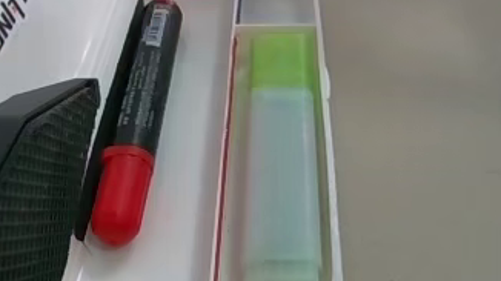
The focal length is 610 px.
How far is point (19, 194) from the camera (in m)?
0.070
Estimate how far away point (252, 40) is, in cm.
26.1
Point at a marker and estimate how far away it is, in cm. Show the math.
Location: (129, 158)
Edge pixels: (118, 118), (160, 126)
Size in the image = sqrt((160 - 118)^2 + (126 - 118)^2) = 43 px
Real size ≈ 1.6 cm
Distance = focal length * real size / size in the image = 610 * 1.6 / 43 = 22.7 cm
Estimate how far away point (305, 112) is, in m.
0.228
